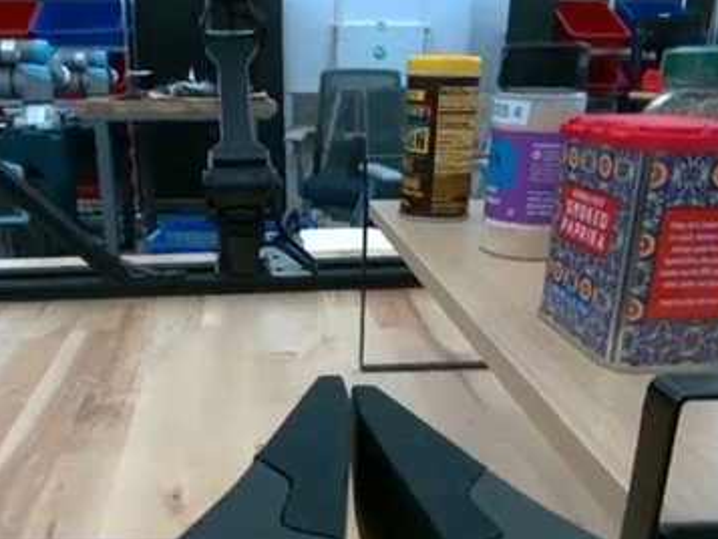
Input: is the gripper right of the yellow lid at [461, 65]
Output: nope
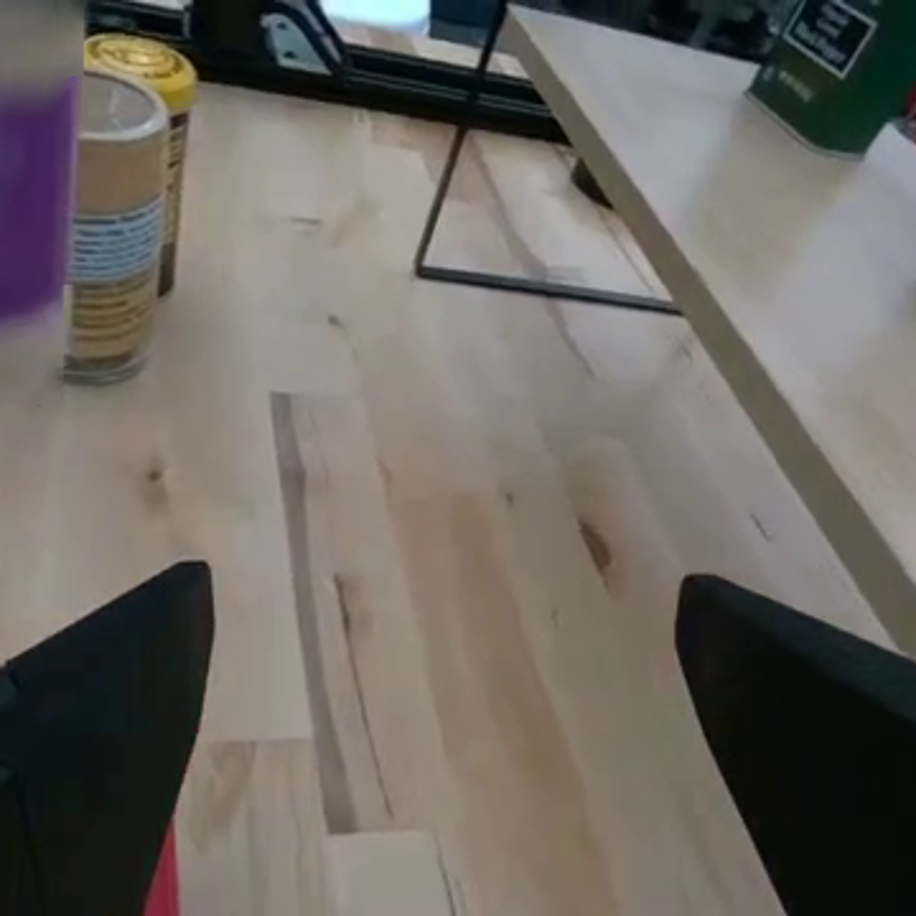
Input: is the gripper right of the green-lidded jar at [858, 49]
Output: nope
